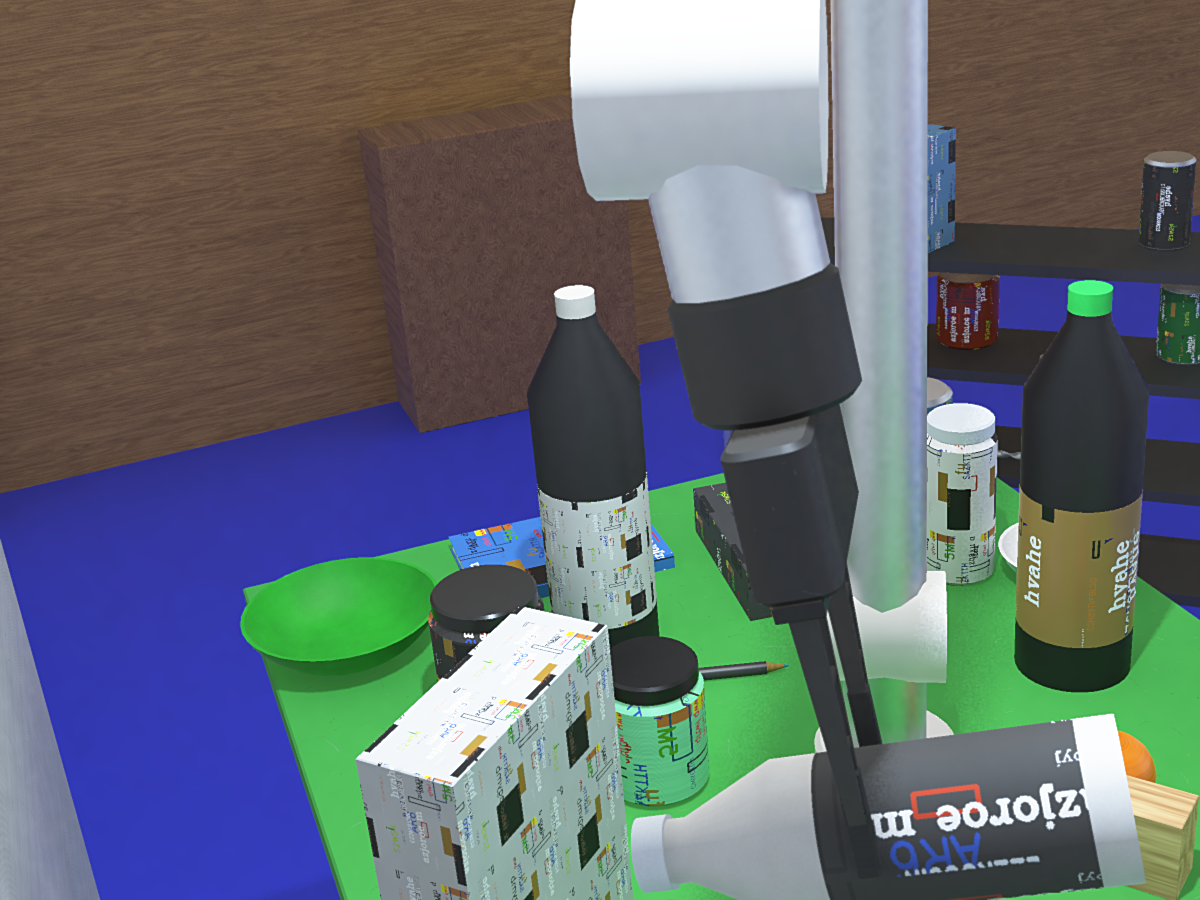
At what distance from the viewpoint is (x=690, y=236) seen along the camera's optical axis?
55.1 cm

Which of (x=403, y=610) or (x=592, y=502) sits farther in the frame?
(x=403, y=610)

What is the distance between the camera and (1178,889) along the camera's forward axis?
100.7 centimetres

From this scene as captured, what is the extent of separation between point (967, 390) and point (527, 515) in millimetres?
1131

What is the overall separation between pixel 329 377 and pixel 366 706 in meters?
2.706

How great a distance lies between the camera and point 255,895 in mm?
2358

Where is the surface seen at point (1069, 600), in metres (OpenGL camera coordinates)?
(0.349, -0.112, -1.186)

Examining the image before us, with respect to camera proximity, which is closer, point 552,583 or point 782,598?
point 782,598

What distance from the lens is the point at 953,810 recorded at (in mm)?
591

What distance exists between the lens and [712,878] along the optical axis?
0.630 metres

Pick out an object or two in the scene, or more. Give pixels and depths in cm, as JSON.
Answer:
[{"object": "jar", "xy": [659, 720], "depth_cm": 109.8}]

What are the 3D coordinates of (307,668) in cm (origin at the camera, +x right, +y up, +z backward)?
(-23.5, -17.6, -128.3)

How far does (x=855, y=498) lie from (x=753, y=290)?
118 mm

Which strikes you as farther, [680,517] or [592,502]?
[680,517]

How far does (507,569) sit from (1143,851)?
1.655 ft

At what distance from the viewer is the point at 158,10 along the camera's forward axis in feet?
11.332

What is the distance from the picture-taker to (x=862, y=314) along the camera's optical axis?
3.262 feet

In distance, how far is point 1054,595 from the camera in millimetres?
1190
